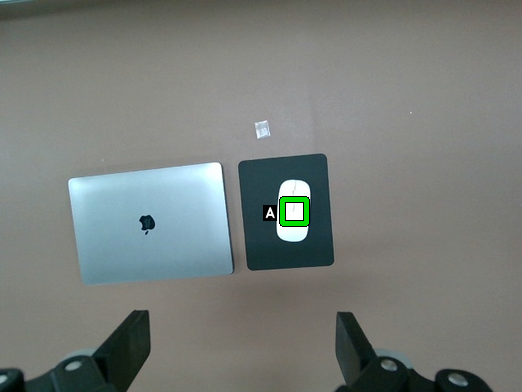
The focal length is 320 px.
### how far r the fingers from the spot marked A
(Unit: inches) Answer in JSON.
{"estimate_in": 16.6}

